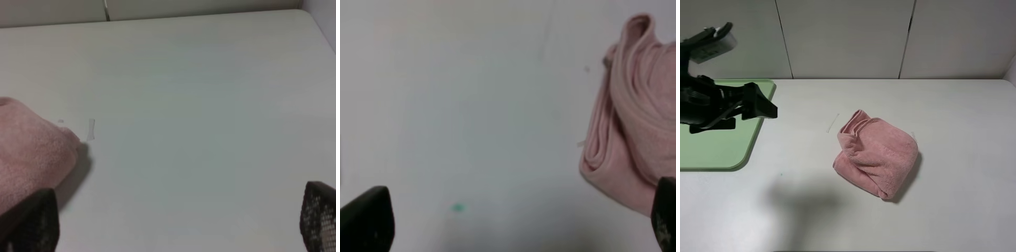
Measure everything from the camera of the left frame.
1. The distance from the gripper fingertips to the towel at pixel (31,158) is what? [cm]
30.3
